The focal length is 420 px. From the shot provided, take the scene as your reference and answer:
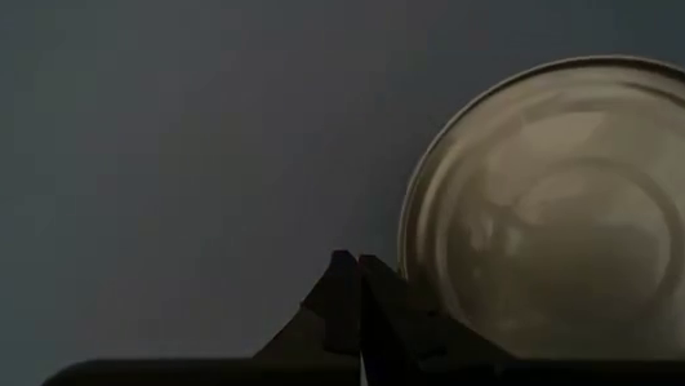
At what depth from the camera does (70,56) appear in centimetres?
14.5

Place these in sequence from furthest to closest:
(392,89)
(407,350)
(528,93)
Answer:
(392,89) → (528,93) → (407,350)

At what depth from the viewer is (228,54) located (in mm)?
139

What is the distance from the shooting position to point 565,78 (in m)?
0.111

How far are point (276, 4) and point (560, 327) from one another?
12.9cm

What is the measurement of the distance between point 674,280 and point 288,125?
0.116 m

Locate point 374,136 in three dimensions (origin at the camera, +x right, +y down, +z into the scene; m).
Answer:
(0.010, -0.018, 0.135)

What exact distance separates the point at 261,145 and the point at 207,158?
0.020 metres

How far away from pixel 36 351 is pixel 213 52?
129 mm

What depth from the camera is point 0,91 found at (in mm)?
148

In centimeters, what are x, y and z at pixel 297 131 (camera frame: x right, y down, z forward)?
(-1.5, -2.0, 13.8)

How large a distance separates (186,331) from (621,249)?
0.136 metres

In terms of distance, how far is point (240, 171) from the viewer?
14.0 cm

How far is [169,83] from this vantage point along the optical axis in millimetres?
141

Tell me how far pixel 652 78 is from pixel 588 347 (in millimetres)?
71

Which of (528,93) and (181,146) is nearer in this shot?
(528,93)

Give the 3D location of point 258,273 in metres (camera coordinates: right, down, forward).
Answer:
(-0.029, 0.027, 0.140)

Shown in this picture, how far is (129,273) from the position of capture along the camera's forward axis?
0.145m

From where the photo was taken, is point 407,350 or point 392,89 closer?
point 407,350

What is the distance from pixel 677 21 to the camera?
126 millimetres

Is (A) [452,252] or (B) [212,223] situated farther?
(B) [212,223]

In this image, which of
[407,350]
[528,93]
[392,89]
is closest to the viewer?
[407,350]

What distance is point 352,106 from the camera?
13.6cm
